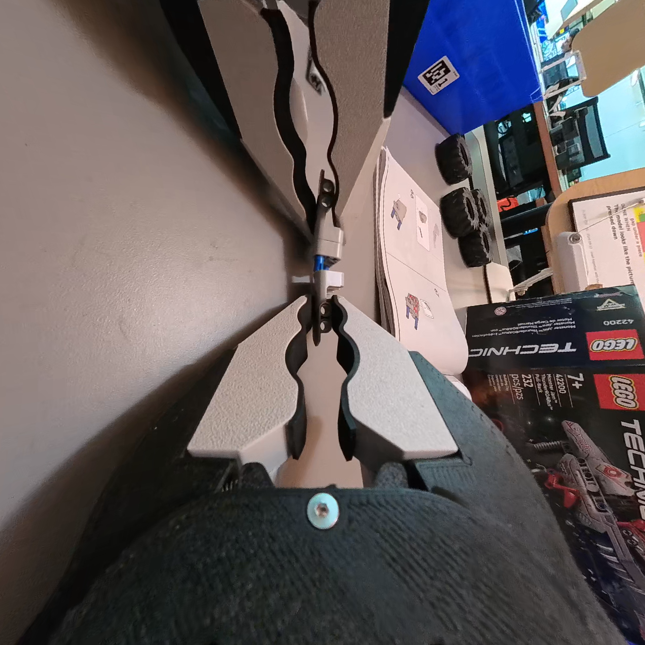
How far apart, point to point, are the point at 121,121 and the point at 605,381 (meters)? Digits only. 0.352
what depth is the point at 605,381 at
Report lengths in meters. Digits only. 0.221
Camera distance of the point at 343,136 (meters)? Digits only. 0.113
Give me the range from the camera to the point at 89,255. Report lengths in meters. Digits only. 0.091
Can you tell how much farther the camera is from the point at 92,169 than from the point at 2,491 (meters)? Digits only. 0.024
